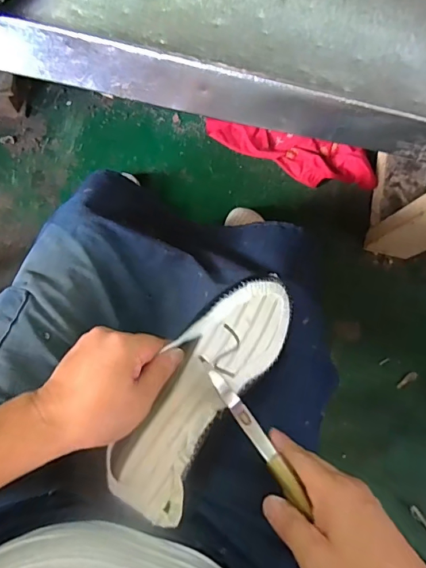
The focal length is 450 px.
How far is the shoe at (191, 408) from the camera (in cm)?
40.8
